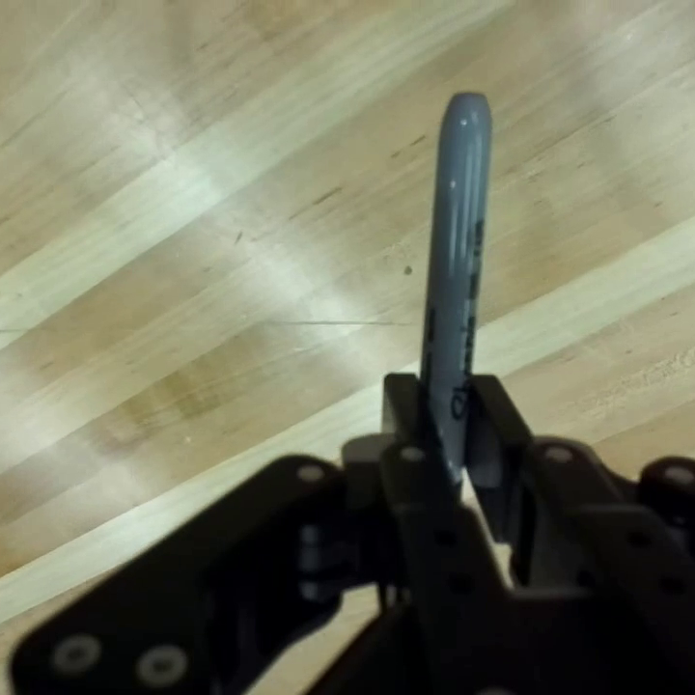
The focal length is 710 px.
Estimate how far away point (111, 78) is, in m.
0.261
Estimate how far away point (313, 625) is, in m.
0.118
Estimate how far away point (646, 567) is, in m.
0.091
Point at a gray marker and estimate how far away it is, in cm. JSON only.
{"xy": [457, 239], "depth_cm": 15.0}
